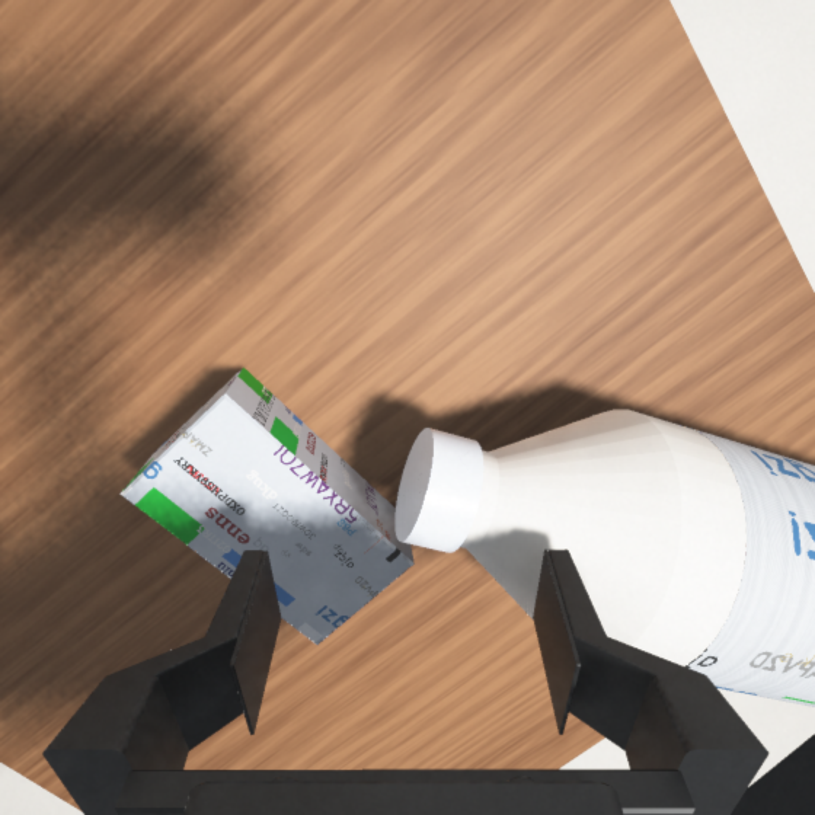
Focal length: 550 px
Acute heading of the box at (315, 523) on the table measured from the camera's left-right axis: 48 degrees
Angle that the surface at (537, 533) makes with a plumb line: 57 degrees
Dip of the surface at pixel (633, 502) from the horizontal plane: 49 degrees
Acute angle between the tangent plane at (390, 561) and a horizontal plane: 0 degrees
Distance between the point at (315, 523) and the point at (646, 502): 84 mm
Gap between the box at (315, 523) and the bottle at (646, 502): 7 mm
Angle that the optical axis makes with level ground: 70 degrees
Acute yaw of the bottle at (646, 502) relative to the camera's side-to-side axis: 18 degrees
